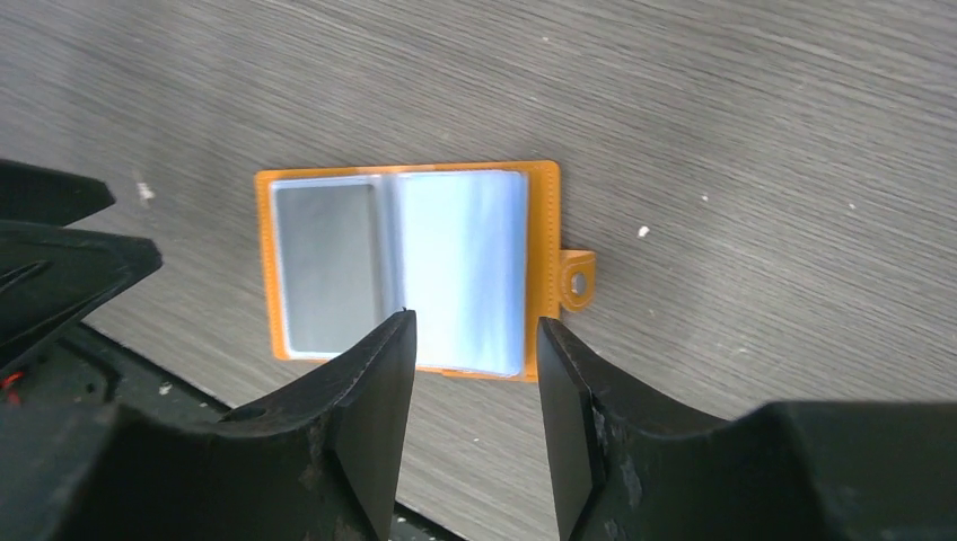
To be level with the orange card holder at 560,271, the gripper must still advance 0.060 meters.
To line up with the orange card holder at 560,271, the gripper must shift right.
